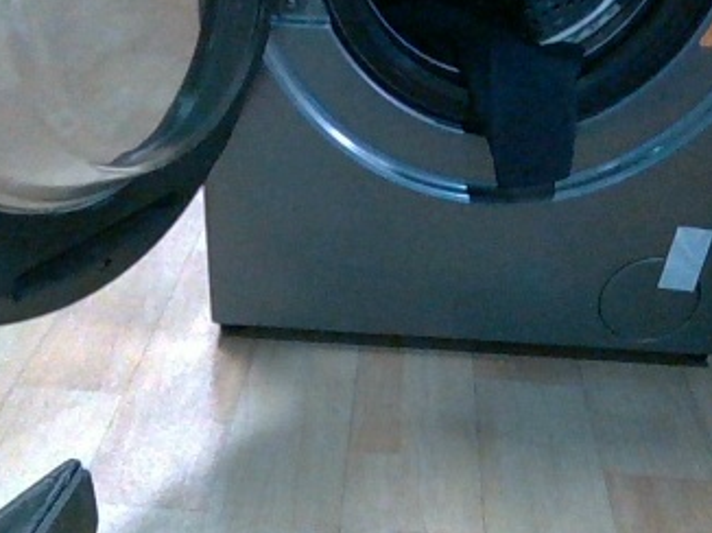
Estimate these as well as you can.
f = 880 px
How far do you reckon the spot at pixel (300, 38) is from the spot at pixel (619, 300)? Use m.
around 0.48m
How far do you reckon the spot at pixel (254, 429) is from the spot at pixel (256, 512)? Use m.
around 0.11m
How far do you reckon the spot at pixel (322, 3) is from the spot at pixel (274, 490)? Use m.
around 0.48m
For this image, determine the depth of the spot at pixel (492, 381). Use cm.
around 101cm
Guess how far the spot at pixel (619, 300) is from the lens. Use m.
around 1.05m
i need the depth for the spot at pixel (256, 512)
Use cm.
around 82cm
